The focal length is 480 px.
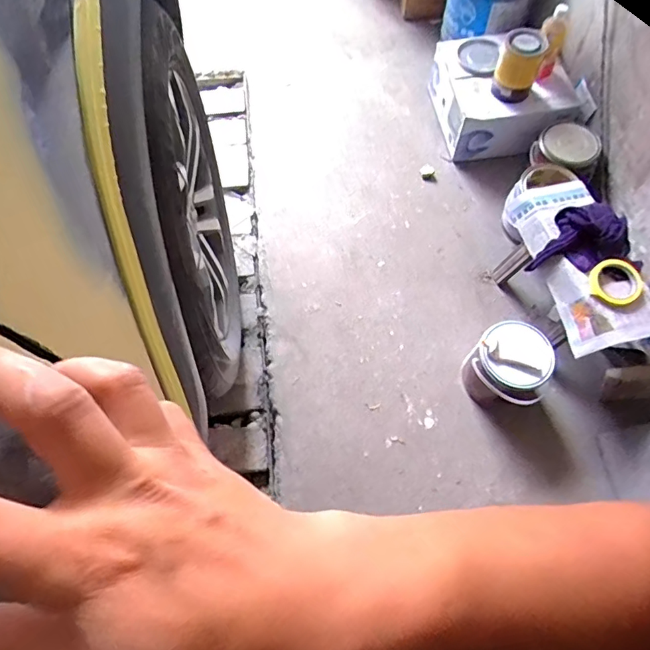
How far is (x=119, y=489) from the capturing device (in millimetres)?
154

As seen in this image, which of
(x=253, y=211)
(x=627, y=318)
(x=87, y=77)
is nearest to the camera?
(x=87, y=77)

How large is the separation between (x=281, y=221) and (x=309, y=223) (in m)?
0.082

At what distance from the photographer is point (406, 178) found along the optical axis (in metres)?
1.410

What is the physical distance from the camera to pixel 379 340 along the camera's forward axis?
1.194 metres

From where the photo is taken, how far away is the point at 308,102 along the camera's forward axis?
1575mm

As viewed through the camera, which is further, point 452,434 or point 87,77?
point 452,434

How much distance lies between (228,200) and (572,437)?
3.620 feet

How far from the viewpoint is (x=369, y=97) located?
1.536 metres

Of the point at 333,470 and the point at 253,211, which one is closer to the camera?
the point at 333,470

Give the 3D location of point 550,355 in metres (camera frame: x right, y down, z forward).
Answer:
(0.476, 0.064, 1.014)

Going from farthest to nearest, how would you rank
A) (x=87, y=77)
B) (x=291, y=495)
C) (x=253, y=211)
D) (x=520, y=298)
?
1. (x=253, y=211)
2. (x=520, y=298)
3. (x=291, y=495)
4. (x=87, y=77)

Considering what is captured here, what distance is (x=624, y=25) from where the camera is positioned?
1104 millimetres

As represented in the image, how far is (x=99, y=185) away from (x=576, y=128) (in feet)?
4.097

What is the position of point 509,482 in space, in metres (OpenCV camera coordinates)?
(0.411, 0.352, 1.072)

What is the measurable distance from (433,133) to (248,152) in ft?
1.887

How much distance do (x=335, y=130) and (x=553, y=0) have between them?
664 mm

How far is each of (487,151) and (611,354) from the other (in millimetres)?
630

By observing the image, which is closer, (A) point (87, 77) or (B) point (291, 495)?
(A) point (87, 77)

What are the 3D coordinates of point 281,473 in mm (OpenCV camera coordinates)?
(-97, 331, 1077)

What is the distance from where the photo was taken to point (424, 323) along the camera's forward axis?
48.01 inches

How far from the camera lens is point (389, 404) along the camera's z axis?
1.127 metres

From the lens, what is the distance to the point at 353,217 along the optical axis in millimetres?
1369
